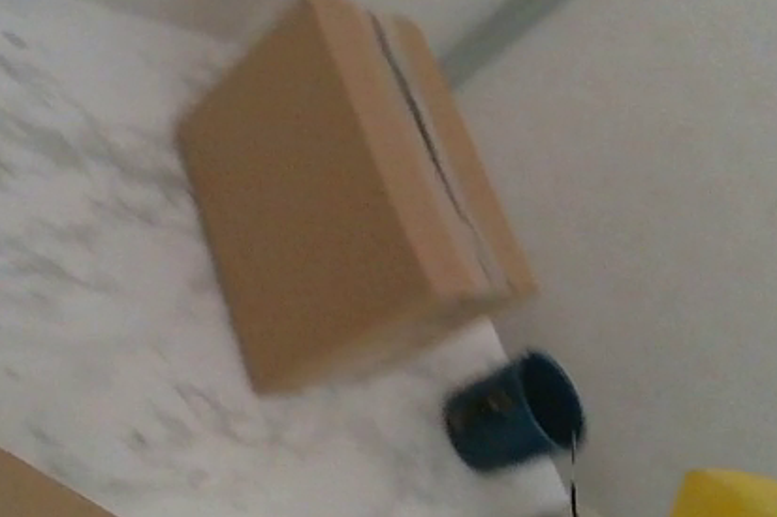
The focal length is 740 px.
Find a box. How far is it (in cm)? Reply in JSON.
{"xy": [358, 230], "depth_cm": 45.5}
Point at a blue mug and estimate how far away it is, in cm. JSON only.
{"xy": [516, 416], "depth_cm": 58.5}
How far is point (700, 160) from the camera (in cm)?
69.1
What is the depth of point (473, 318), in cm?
51.1
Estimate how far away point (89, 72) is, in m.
0.559
